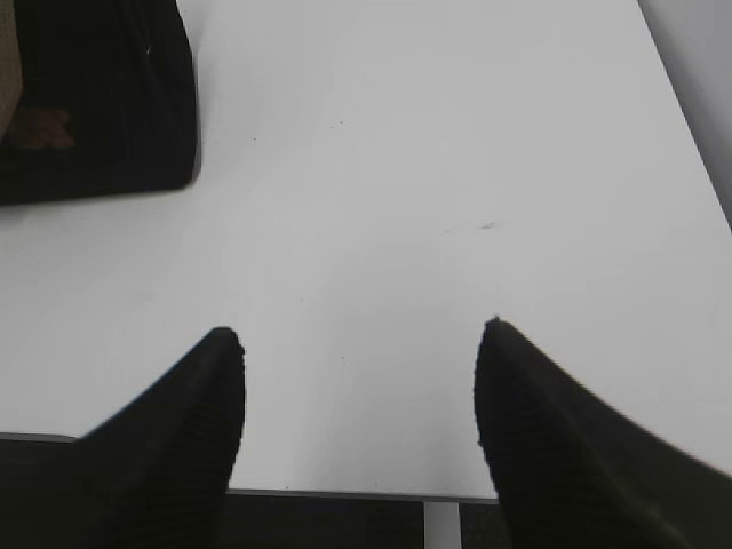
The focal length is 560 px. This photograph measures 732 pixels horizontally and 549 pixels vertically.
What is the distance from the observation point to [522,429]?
9.4 centimetres

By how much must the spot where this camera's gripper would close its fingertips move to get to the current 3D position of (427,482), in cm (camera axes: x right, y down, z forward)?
(3.3, 9.9, 18.6)

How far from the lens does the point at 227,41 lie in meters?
0.51

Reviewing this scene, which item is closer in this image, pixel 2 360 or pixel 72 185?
pixel 2 360

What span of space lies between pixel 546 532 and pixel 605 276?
1.075ft

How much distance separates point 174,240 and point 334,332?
0.432ft

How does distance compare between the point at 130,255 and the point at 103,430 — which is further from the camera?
the point at 130,255

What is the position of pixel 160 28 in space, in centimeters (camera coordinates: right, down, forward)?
(-13.7, -14.8, 37.2)

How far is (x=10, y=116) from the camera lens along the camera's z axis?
0.33 metres

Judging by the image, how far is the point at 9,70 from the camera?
30.8cm

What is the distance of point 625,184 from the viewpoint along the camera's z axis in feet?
1.40

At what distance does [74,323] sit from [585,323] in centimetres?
32.3

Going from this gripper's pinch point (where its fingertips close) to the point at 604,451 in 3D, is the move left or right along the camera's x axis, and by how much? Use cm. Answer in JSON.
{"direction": "right", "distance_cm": 3.2}

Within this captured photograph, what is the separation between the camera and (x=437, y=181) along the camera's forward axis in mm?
424

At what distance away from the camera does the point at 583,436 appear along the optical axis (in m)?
0.08

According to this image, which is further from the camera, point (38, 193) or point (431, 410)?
point (38, 193)

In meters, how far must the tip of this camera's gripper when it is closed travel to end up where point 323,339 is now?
0.23

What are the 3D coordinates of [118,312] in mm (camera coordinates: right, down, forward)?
(-159, 38, 358)

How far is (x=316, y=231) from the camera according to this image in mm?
396

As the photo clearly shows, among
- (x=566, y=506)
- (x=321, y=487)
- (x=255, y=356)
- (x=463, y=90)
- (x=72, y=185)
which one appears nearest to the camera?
(x=566, y=506)

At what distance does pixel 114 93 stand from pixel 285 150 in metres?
0.13

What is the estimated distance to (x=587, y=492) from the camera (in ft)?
0.23

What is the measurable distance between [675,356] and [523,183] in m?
0.16

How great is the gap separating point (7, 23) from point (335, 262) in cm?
22.7

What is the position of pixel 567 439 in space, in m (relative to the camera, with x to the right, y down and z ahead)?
(0.027, 0.026, 0.077)

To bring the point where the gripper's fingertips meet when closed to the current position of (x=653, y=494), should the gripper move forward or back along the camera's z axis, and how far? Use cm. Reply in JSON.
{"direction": "back", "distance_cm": 5.7}

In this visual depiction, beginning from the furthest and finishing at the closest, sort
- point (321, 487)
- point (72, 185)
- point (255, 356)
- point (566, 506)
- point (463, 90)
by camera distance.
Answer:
point (463, 90), point (72, 185), point (255, 356), point (321, 487), point (566, 506)
